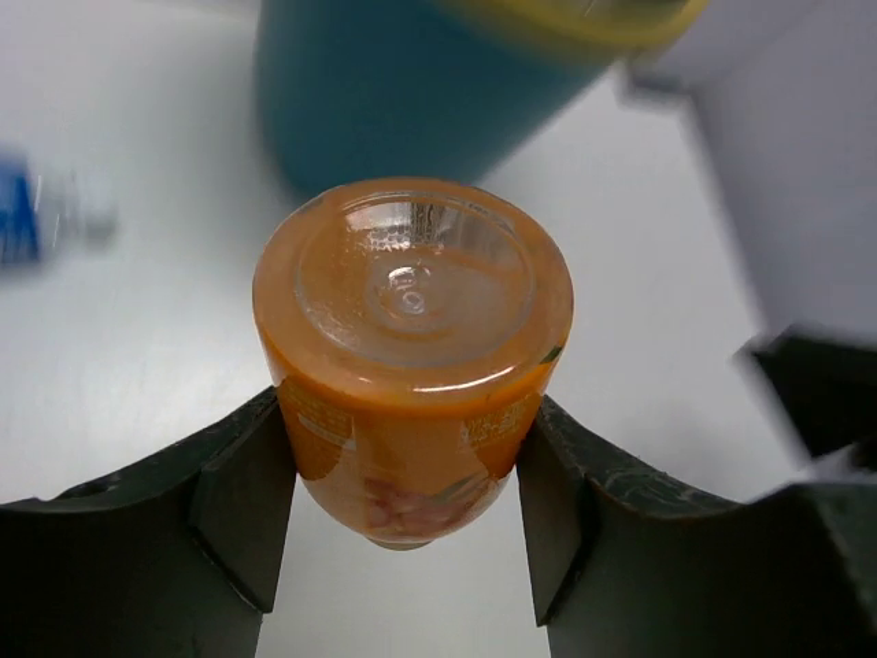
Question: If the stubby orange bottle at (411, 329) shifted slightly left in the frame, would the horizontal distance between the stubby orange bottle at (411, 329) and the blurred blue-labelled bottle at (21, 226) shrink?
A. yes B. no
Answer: A

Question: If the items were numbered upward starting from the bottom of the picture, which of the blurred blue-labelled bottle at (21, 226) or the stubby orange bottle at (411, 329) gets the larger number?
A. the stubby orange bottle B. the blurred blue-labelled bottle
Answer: B

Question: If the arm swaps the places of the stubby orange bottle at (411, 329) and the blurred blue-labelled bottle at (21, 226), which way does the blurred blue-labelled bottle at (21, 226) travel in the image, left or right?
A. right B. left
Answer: A

